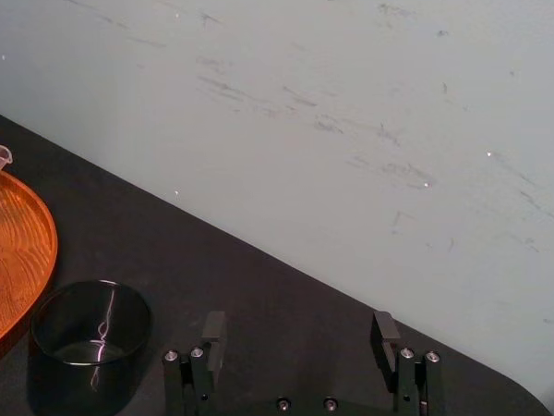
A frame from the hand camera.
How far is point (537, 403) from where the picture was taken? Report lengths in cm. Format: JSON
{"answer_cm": 38.4}

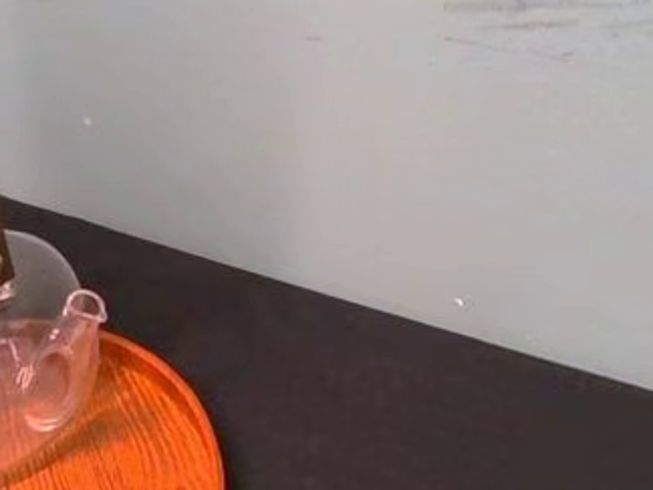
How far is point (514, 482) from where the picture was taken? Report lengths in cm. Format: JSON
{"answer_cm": 32.0}

